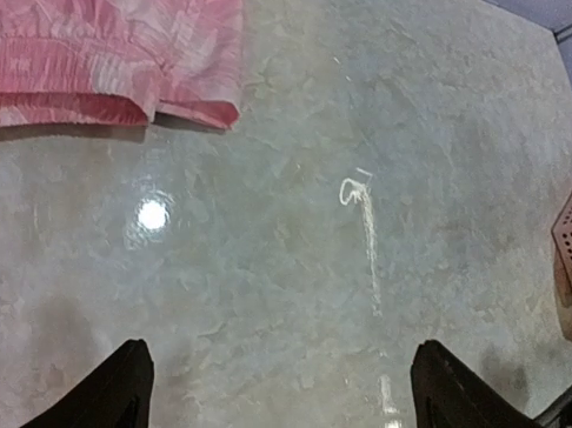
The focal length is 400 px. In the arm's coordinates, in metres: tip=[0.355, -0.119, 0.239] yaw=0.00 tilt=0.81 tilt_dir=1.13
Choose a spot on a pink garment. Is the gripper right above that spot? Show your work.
Pink garment: pixel (84, 11)
Going straight down, the gripper lands at: (161, 299)
Offset right in the picture ≈ -0.086 m
Offset up in the picture ≈ 0.199 m
Picture right, in the arm's axes = (cos(yaw), sin(yaw)) = (cos(0.00), sin(0.00)) = (1.000, 0.000)
Picture up, in the arm's axes = (-sin(yaw), cos(yaw)) = (0.000, 1.000)
Move = offset right · picture right + offset up · picture up = -0.086 · (1.000, 0.000) + 0.199 · (0.000, 1.000) = (-0.086, 0.199) m
Goal = tip + move = (0.355, -0.119) + (-0.086, 0.199) = (0.269, 0.080) m
Distance to move = √((-0.086)² + 0.199²) = 0.217 m
Lined up (within 0.02 m)? 0.217 ≥ 0.02, so no
